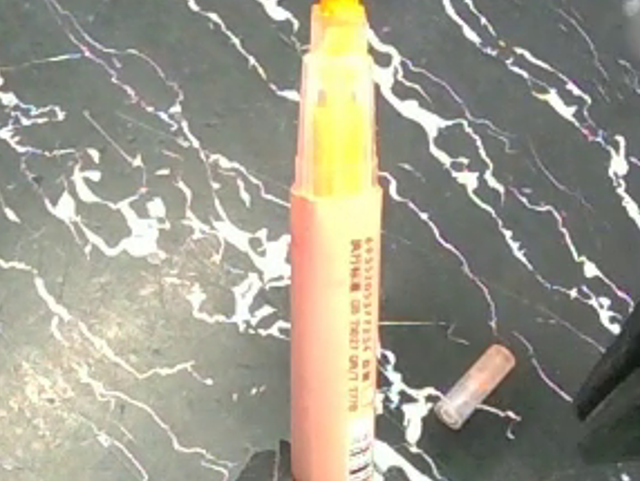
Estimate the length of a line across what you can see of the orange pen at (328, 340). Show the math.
Physical span ≈ 1.0 cm
Opposite edges: (292, 340), (379, 340)
Apparent span = 379 − 292 = 87 px
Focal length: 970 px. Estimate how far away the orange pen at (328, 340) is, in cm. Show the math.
Distance = focal length × physical span ÷ apparent span = 970 × 1.0 ÷ 87 = 11.1 cm
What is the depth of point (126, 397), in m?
0.352
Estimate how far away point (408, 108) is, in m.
0.418
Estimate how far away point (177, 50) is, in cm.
38.7
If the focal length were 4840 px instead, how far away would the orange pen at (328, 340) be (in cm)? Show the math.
Distance = focal length × physical span ÷ apparent span = 4840 × 1.0 ÷ 87 = 55.6 cm
